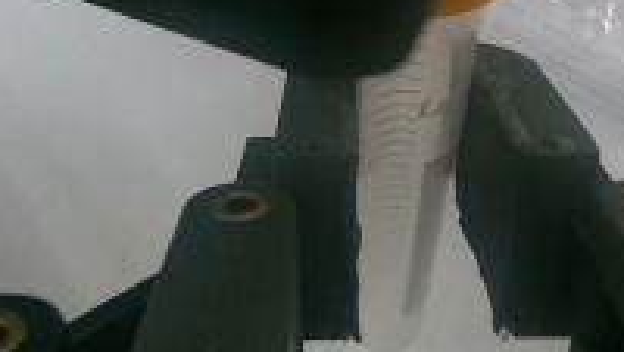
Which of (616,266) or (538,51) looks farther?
(538,51)

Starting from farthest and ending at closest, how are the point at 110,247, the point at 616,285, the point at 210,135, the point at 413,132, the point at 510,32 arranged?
the point at 510,32 → the point at 210,135 → the point at 110,247 → the point at 413,132 → the point at 616,285

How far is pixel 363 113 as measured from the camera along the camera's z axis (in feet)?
0.289

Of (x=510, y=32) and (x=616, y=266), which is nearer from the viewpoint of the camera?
(x=616, y=266)

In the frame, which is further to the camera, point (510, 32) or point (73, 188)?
point (510, 32)

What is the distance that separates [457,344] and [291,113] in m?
0.124

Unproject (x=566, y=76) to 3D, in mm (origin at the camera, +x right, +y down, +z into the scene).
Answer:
(97, -38, 250)

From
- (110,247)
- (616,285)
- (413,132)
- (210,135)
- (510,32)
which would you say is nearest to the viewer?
(616,285)

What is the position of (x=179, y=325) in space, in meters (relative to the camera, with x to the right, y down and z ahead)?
(-0.011, 0.012, 0.059)

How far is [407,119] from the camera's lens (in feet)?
0.286

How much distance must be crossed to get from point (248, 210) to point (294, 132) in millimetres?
11

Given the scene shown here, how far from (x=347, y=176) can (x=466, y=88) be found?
0.073ft

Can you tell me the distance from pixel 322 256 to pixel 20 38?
10.01 inches

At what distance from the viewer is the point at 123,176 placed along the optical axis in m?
0.237

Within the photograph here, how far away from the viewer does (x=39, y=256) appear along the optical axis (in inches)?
8.64

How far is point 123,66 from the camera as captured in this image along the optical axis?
0.274 m

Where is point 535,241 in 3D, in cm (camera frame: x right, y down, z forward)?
(2.6, 0.8, 8.0)

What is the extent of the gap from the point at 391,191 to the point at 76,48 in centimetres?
22.3

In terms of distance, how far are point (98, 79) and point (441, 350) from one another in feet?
0.554

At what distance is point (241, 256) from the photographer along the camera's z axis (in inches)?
2.65

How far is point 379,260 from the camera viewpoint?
10.9 cm

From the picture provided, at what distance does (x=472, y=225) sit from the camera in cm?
9.3

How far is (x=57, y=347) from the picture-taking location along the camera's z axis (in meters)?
0.061
